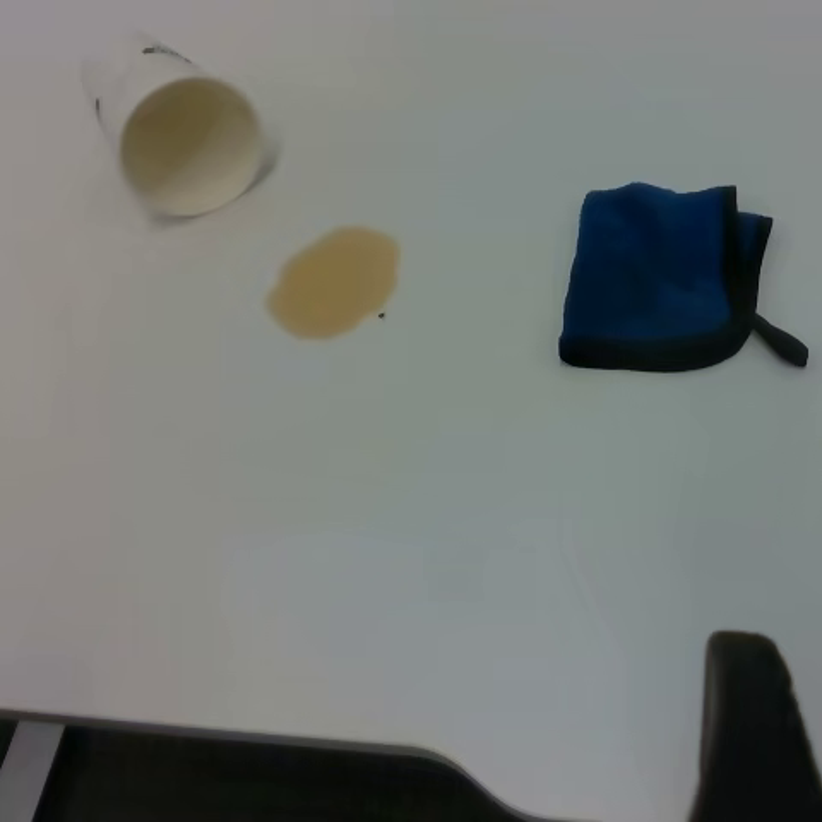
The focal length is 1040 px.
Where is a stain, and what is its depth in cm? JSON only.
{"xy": [334, 283], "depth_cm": 62.3}
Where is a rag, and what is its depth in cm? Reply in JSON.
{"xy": [660, 276], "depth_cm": 59.1}
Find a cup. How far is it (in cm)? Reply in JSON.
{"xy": [180, 129], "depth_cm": 63.7}
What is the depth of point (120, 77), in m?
0.587
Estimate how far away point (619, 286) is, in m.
0.590
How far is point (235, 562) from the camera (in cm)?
52.6
